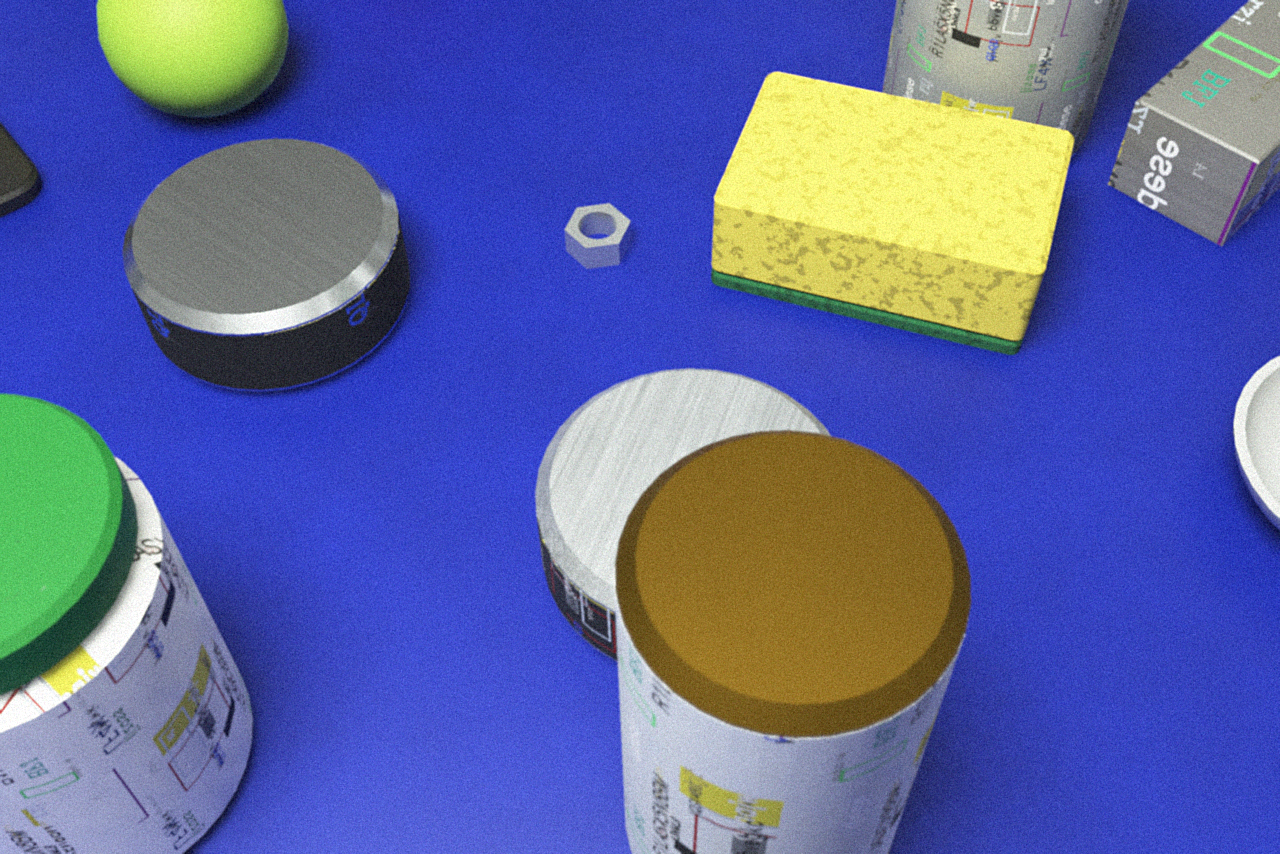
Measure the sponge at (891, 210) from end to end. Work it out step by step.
Physical size ~ 10.1 cm
Edge pixels: (724, 173), (1050, 245)
Apparent size = sqrt((1050 - 724)**2 + (245 - 173)**2) = 334 px
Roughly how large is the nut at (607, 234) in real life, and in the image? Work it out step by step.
Physical size ~ 2.2 cm
Edge pixels: (565, 240), (630, 231)
Apparent size = sqrt((630 - 565)**2 + (240 - 231)**2) = 66 px
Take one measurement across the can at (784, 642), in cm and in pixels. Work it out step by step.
Physical size ~ 6.2 cm
Edge pixels: (617, 642), (962, 642)
Apparent size = 962 - 617 = 345 px
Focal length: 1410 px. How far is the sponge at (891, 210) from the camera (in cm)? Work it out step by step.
Distance from the camera = focal length * physical size / apparent size = 1410 * 10.1 / 334 = 42.6 cm
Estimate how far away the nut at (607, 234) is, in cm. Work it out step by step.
Distance from the camera = focal length * physical size / apparent size = 1410 * 2.2 / 66 = 47.0 cm
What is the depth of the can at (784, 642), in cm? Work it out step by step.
Distance from the camera = focal length * physical size / apparent size = 1410 * 6.2 / 345 = 25.3 cm
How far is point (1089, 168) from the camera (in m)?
0.499
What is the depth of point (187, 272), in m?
0.425
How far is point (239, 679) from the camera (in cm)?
36.2
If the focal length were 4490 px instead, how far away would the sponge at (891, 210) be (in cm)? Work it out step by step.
Distance from the camera = focal length * physical size / apparent size = 4490 * 10.1 / 334 = 135.8 cm
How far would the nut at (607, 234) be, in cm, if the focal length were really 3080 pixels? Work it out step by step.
Distance from the camera = focal length * physical size / apparent size = 3080 * 2.2 / 66 = 102.7 cm
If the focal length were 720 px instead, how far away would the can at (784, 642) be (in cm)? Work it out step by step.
Distance from the camera = focal length * physical size / apparent size = 720 * 6.2 / 345 = 12.9 cm
